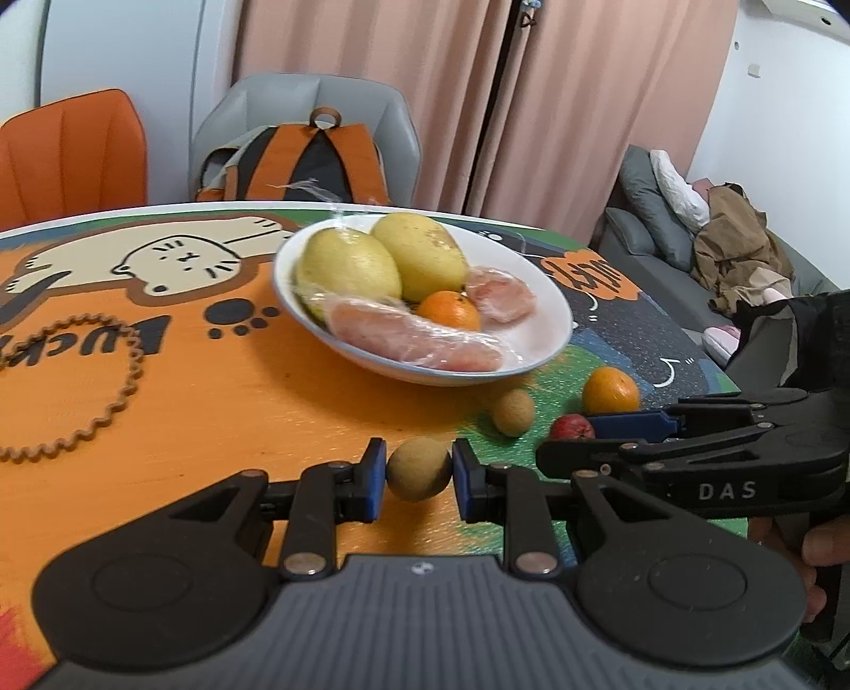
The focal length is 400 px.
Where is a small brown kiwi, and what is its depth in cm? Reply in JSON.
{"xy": [420, 463], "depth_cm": 13.4}
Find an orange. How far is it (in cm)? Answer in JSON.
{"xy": [612, 391], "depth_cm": 21.6}
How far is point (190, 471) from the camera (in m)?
0.16
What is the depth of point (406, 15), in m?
1.03
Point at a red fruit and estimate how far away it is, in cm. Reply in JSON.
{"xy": [571, 425], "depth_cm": 19.6}
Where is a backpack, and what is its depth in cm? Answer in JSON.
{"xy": [334, 156], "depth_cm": 64.6}
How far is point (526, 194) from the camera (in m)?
1.66
